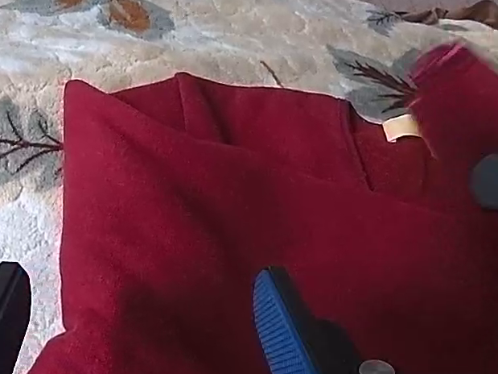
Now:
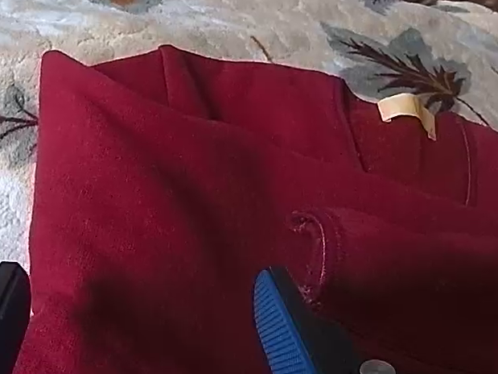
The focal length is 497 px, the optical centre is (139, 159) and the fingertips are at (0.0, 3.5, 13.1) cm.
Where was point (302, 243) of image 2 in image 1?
[311, 257]
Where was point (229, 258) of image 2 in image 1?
[244, 273]
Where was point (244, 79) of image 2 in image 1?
[255, 104]
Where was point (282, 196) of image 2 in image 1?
[293, 214]
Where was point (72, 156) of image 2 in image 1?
[98, 181]
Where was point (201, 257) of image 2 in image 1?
[221, 274]
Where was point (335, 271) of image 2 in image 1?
[342, 283]
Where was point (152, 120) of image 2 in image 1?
[171, 145]
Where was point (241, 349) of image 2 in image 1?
[251, 355]
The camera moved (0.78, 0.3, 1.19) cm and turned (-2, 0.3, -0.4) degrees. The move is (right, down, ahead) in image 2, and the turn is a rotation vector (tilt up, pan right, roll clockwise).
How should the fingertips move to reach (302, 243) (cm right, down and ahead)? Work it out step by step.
Same point in image 1: (311, 257)
Lens distortion: too large to triangulate
Depth by eye ≈ 19.4 cm
Right of the camera ≈ 6.7 cm
Down from the camera ≈ 3.4 cm
Offset = (right, down, depth) - fingertips = (6.7, 3.4, 19.4) - (0.0, 3.5, 13.1) = (6.7, -0.1, 6.3) cm
Between the fingers? no
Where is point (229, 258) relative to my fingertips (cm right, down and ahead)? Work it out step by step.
Same point in image 1: (244, 273)
Lens distortion: too large to triangulate
Depth by eye ≈ 17.3 cm
Right of the camera = (x - centre x) · depth / focal length = (229 - 139) · 17.3 / 497 = 3.1 cm
Down from the camera = (y - centre y) · depth / focal length = (258 - 159) · 17.3 / 497 = 3.4 cm
Offset = (right, down, depth) - fingertips = (3.1, 3.4, 17.3) - (0.0, 3.5, 13.1) = (3.1, -0.1, 4.2) cm
Between the fingers? no
